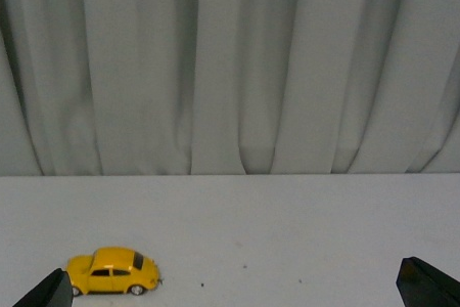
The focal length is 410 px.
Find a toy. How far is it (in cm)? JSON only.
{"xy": [121, 270], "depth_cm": 41.8}
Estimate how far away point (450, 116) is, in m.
0.622
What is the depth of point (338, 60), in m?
0.554
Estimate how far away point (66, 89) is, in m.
0.609
